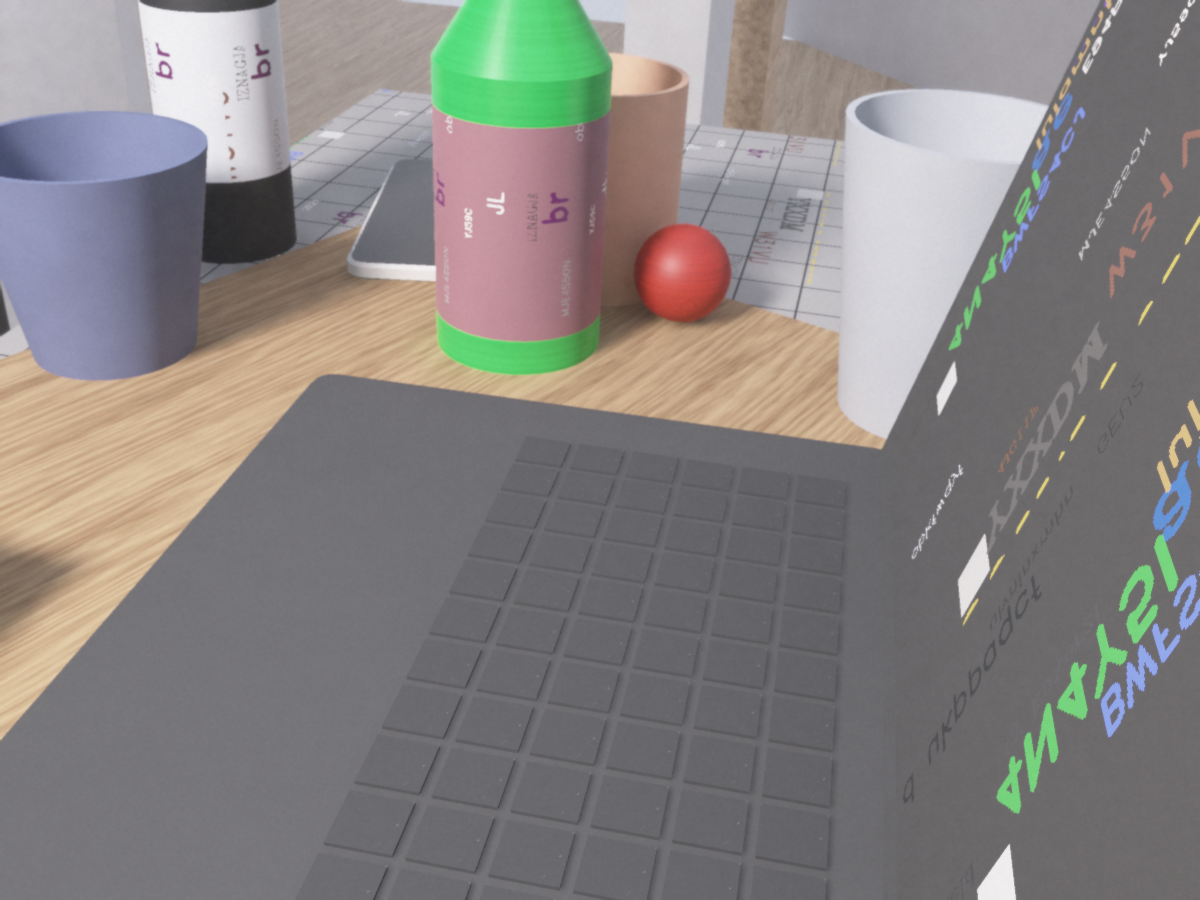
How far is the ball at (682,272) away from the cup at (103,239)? 228 mm
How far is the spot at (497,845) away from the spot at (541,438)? 181 mm
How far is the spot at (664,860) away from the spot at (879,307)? 237 mm
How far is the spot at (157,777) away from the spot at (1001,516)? 205 mm
